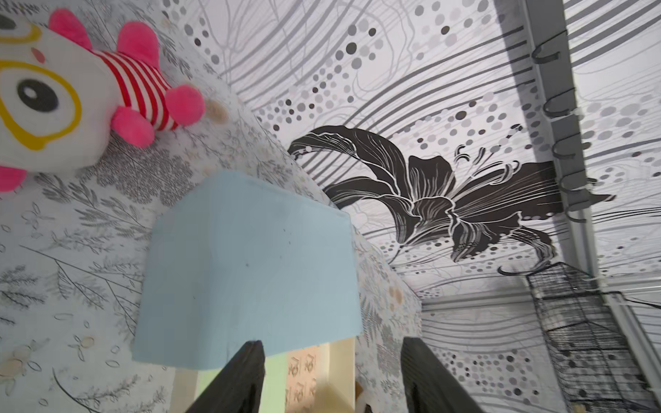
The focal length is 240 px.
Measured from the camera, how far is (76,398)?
202 mm

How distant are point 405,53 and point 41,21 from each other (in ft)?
1.398

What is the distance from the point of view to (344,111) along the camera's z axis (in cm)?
43.7

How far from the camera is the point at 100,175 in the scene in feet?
0.848

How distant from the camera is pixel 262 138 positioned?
0.457m

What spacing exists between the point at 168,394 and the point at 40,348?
0.114 m

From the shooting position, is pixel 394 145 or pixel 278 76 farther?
pixel 394 145

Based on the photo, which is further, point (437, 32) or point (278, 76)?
point (278, 76)

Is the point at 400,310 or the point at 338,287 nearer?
the point at 338,287

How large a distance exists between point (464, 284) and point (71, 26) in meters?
0.896

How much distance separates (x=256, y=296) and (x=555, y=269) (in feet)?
2.362

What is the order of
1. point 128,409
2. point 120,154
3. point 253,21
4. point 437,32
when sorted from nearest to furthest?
point 128,409, point 120,154, point 437,32, point 253,21

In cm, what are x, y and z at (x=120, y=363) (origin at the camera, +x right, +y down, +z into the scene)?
(-20.0, 14.0, 22.8)

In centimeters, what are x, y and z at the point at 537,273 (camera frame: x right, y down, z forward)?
(50.8, 15.4, 59.7)

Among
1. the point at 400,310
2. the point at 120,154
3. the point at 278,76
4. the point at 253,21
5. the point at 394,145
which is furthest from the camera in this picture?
the point at 400,310

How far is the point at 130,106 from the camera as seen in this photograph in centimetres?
24.7

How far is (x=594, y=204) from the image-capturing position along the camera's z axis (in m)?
0.447

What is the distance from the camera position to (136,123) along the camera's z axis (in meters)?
0.242

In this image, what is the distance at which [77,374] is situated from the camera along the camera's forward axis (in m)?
0.206

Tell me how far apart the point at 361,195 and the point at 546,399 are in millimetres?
602

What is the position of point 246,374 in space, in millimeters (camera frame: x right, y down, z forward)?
(-27, 50, 77)

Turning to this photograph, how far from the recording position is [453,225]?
58.0cm

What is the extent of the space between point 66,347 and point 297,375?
20.1 cm
